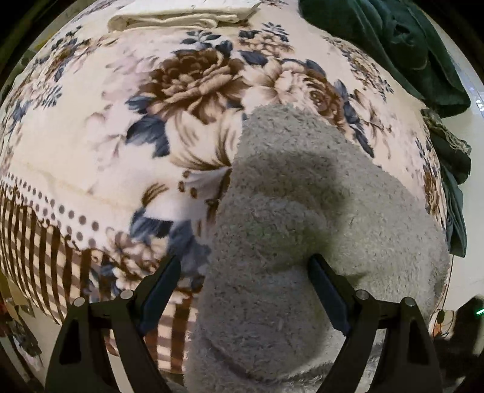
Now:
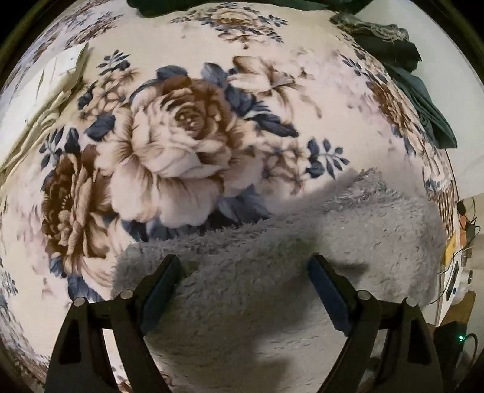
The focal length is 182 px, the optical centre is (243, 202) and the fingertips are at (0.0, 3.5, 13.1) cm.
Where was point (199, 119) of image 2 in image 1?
[324, 104]
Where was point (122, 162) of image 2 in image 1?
[263, 87]
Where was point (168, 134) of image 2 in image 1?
[302, 97]
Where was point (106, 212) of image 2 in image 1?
[232, 100]
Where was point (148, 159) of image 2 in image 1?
[284, 98]
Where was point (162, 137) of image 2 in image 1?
[298, 95]
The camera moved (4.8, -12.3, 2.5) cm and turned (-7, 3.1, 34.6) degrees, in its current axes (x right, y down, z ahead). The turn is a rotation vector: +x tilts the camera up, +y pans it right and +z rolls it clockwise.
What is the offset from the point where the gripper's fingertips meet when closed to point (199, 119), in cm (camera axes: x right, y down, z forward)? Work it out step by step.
Same point in image 1: (324, 104)
Lens distortion: too large to triangulate
Estimated depth: about 18.6 cm
Right of the camera: about -5.0 cm
Down from the camera: about -9.4 cm
Offset = (right, down, depth) - fingertips = (-5.0, -9.4, 18.6) - (0.0, 3.5, 13.1) = (-5.0, -12.9, 5.5) cm
If I closed now, would that point be between the fingertips? no
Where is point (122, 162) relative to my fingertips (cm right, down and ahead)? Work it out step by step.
Same point in image 1: (263, 87)
Lens distortion: too large to triangulate
Estimated depth: about 16.4 cm
Right of the camera: about -13.3 cm
Down from the camera: about -4.4 cm
Offset = (right, down, depth) - fingertips = (-13.3, -4.4, 16.4) - (0.0, 3.5, 13.1) = (-13.3, -7.9, 3.3) cm
If I closed now, would that point be between the fingertips? no
